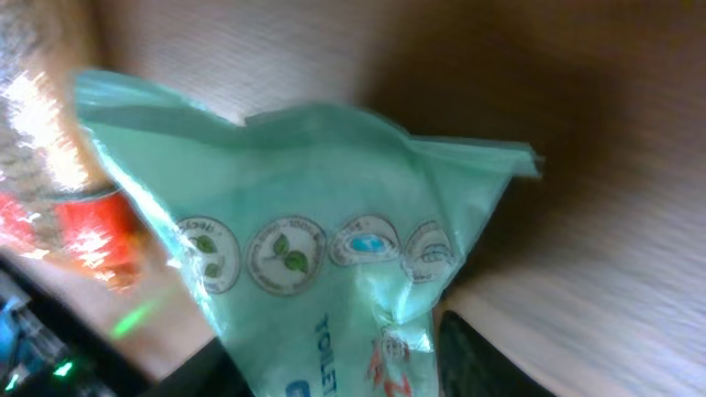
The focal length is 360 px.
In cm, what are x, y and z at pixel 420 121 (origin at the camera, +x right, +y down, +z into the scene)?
(1.6, -1.7, 8.1)

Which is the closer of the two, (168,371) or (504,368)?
(504,368)

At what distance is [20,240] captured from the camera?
172 millimetres

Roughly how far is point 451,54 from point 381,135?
21 millimetres

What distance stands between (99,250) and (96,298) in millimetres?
168

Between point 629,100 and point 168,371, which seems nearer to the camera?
point 629,100

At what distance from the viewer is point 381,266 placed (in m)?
0.073

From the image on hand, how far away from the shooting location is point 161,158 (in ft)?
0.208

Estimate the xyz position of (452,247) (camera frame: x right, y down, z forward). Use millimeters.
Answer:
(22, 11, 77)

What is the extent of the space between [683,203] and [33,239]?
9.33 inches

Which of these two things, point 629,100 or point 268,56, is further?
point 268,56

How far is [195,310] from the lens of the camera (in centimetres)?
20.0

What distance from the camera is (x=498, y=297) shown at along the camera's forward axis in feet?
0.304

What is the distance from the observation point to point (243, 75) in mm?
102

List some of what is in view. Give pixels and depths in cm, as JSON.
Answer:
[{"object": "green packet", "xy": [321, 199], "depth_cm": 6.8}]

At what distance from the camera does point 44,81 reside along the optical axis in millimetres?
126

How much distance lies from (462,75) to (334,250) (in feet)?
0.142

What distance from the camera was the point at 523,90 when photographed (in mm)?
68
